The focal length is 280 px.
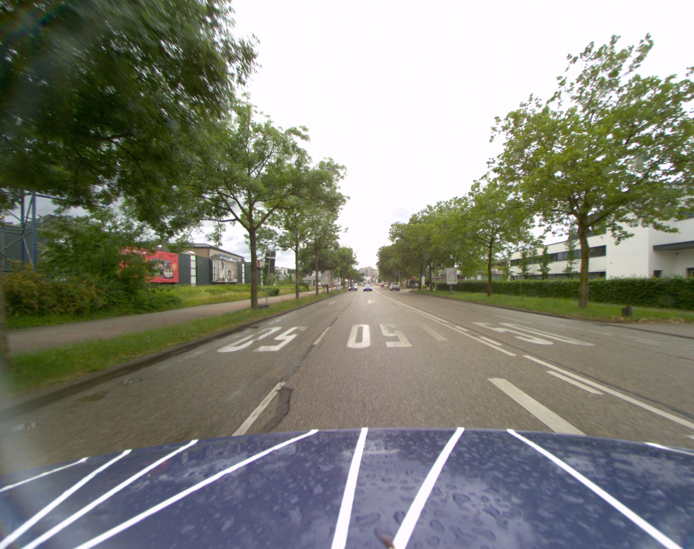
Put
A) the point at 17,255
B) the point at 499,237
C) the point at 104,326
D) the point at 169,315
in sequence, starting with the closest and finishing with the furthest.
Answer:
the point at 104,326 < the point at 169,315 < the point at 17,255 < the point at 499,237

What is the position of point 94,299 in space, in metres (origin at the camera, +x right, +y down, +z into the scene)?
(-10.57, 1.09, 12.73)

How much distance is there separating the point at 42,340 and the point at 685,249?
4412 centimetres

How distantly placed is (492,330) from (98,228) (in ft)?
58.6

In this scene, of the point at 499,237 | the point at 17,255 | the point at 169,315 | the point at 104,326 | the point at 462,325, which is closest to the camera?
the point at 462,325

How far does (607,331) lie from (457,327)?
5590 mm

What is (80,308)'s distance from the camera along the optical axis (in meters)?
12.2

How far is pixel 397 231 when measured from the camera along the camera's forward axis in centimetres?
4696

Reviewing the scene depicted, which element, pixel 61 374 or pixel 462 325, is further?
pixel 462 325

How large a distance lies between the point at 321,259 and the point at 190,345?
31.5 metres

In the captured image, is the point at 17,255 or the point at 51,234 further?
the point at 17,255

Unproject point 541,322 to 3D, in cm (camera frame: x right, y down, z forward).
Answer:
(842, 209, 1161)

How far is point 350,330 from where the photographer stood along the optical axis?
9791 mm

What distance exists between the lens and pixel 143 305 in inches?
596

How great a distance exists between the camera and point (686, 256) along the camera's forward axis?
2475 centimetres

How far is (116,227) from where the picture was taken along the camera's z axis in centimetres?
1613

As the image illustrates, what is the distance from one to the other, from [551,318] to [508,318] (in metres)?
2.64

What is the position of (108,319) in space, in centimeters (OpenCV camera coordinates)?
(-1031, 198, 1308)

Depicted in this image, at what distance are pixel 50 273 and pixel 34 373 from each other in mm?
12180

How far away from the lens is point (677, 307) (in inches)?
515

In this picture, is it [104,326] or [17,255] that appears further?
[17,255]

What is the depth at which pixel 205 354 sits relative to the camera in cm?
747

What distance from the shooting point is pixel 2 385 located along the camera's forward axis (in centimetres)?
440
